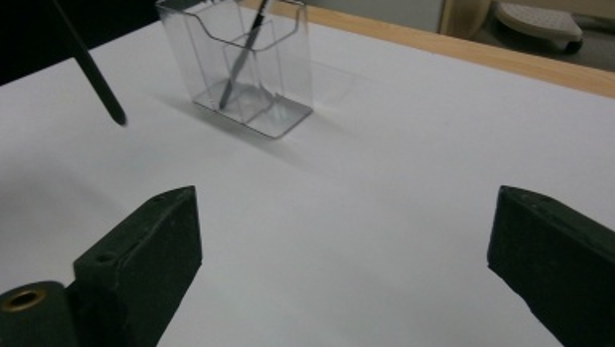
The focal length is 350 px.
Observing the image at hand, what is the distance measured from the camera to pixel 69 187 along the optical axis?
0.963 feet

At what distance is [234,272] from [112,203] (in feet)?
0.414

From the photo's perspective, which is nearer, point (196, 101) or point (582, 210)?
point (582, 210)

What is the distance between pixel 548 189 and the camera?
0.252 metres

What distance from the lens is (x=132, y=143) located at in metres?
0.331

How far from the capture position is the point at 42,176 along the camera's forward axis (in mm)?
306

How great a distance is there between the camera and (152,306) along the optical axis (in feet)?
0.227

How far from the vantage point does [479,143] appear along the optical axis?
0.293 metres

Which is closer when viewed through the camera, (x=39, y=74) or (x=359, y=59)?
(x=359, y=59)

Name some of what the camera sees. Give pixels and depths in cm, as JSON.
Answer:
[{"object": "holder", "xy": [242, 61], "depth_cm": 27.3}]

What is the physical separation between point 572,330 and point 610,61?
6.168ft

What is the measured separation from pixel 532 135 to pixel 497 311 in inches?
6.86

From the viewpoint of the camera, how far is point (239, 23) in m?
0.330

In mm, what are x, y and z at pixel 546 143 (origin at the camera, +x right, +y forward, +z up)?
(201, 287, 25)

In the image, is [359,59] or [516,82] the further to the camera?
[359,59]

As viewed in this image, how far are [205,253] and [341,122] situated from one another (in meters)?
0.172

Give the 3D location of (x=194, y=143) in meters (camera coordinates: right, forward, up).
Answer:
(-0.104, 0.324, 0.028)

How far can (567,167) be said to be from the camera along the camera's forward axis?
0.266m
